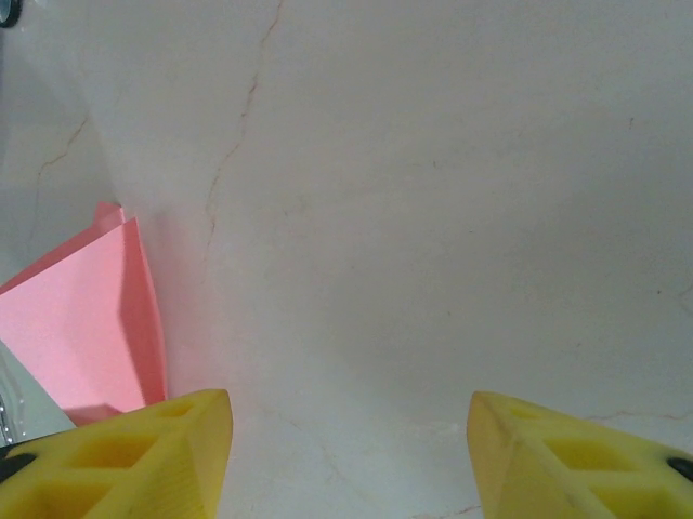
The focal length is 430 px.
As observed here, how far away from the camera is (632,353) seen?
117 millimetres

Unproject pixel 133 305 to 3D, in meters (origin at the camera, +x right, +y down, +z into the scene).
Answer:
(-0.109, 0.024, 0.219)

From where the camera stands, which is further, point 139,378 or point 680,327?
point 139,378

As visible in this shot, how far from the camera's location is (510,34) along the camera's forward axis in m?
0.12

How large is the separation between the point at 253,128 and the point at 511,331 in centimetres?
12.3

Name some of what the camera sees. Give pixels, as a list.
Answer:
- plane (87, 324)

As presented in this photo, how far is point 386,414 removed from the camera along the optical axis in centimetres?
16.5

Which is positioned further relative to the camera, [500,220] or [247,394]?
[247,394]

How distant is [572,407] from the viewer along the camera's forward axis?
0.13m

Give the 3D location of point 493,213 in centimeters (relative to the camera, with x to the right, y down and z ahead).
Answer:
(4.6, -1.4, 13.0)

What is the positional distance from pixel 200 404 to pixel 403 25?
0.12 metres

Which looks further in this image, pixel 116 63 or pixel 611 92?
pixel 116 63

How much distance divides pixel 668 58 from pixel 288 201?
0.12 metres

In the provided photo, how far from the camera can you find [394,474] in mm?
169

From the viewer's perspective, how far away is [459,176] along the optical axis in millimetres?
133

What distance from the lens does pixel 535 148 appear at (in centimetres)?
12.0

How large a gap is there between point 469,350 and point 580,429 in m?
0.07

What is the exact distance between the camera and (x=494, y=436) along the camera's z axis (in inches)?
3.10
